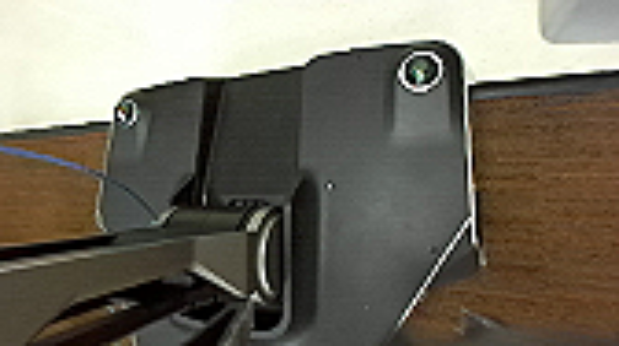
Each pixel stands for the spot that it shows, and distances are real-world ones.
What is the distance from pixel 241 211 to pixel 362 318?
0.204m

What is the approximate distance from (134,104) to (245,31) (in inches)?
15.43

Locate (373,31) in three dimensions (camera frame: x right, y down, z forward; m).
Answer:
(0.149, -0.324, 0.760)

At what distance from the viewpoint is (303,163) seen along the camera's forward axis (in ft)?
1.580

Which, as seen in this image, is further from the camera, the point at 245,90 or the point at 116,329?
the point at 245,90

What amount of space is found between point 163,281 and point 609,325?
2.126 feet

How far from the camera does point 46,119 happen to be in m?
1.166

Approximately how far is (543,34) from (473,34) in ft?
0.403

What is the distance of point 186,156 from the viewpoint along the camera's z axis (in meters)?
0.574

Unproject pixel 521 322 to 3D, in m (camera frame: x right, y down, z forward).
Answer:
(0.370, 0.261, 0.579)

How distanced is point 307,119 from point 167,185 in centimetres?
27.7

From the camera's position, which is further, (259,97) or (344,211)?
(259,97)

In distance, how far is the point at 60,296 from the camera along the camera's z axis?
0.732 ft

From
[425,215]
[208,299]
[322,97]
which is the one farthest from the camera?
[322,97]

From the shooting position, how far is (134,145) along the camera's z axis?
0.630m

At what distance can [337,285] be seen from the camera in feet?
1.423

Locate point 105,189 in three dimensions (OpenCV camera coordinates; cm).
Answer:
(-38.6, 3.2, 63.0)

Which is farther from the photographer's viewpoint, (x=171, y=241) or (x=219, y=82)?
(x=219, y=82)

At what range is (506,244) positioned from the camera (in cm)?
58.2

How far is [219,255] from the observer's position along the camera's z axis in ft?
1.165

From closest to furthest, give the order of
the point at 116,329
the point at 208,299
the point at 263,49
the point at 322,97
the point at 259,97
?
the point at 116,329 < the point at 208,299 < the point at 322,97 < the point at 259,97 < the point at 263,49

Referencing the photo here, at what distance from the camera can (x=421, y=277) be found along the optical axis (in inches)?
15.84

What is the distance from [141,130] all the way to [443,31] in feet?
2.114
